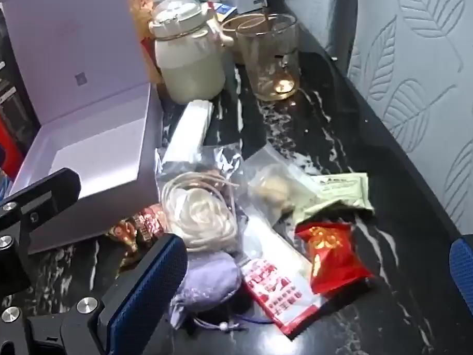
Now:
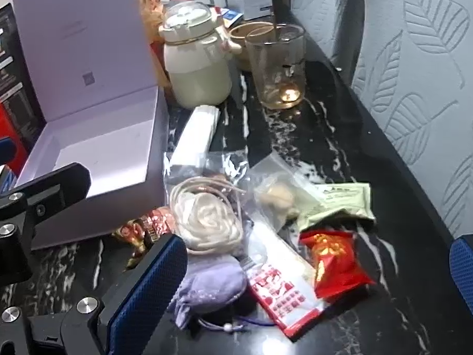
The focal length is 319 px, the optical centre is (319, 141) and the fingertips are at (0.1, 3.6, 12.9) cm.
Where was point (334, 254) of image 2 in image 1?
[331, 247]
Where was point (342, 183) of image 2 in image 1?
[339, 174]
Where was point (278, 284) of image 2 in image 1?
[274, 280]
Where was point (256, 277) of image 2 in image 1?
[251, 273]
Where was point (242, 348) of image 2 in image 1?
[240, 346]
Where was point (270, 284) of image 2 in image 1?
[266, 280]
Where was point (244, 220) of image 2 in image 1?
[238, 215]
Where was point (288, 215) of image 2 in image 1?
[283, 208]
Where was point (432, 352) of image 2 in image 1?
[437, 347]
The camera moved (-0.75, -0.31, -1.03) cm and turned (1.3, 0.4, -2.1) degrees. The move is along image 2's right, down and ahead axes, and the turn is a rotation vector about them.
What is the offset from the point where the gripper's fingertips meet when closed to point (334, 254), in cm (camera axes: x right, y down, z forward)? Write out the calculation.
Match in image 1: (331, 247)
Lens distortion: small
Corrected for the turn = (331, 247) rotated by (-1.3, -0.4, 2.1) degrees = (325, 255)
Disparity in x = 325 - 334 = -9 px, too small to triangulate
Depth ≈ 24.1 cm
Right of the camera ≈ 1.2 cm
Down from the camera ≈ 8.9 cm
From the fingertips = (right, down, depth) - fingertips = (1.2, 8.9, 24.1) - (0.1, 3.6, 12.9) = (1.1, 5.3, 11.2) cm
Would the fingertips close on that exact spot? no
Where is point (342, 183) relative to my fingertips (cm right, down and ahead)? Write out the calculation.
Match in image 1: (339, 174)
Lens distortion: small
Corrected for the turn = (339, 174) rotated by (-1.3, -0.4, 2.1) degrees = (335, 182)
Disparity in x = 335 - 342 = -7 px, too small to triangulate
Depth ≈ 34.3 cm
Right of the camera = (x - centre x) × depth / focal length = (342 - 319) × 34.3 / 319 = 2.5 cm
Down from the camera = (y - centre y) × depth / focal length = (183 - 141) × 34.3 / 319 = 4.5 cm
From the fingertips = (right, down, depth) - fingertips = (2.5, 4.5, 34.3) - (0.1, 3.6, 12.9) = (2.4, 0.9, 21.4) cm
Would the fingertips close on that exact spot? no
